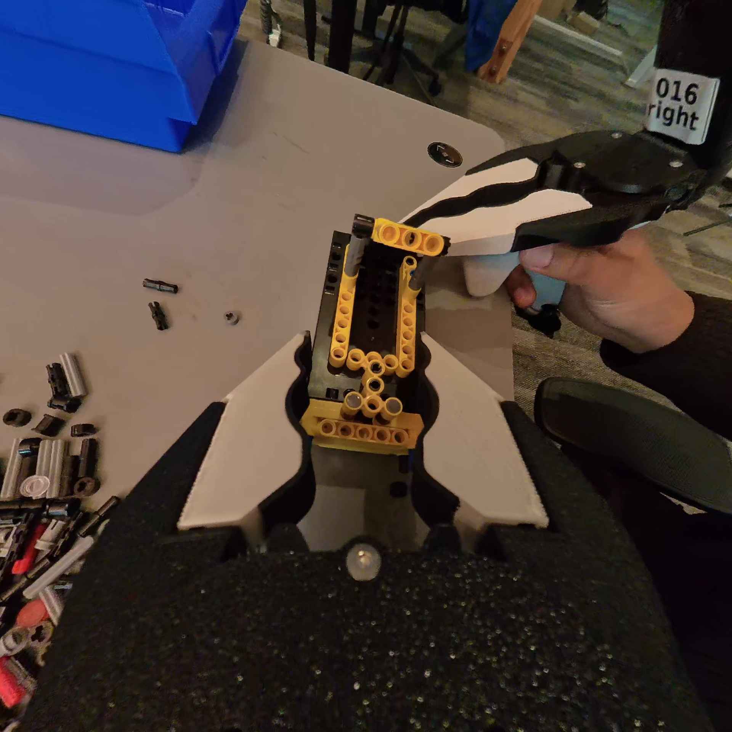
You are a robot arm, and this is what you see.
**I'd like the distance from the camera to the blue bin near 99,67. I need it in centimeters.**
16.7cm

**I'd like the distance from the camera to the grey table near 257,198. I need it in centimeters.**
21.6cm

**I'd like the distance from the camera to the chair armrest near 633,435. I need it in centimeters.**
31.2cm

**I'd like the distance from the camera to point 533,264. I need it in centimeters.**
18.4cm

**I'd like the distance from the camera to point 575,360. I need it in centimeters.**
121.7cm

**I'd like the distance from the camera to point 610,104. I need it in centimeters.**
229.9cm

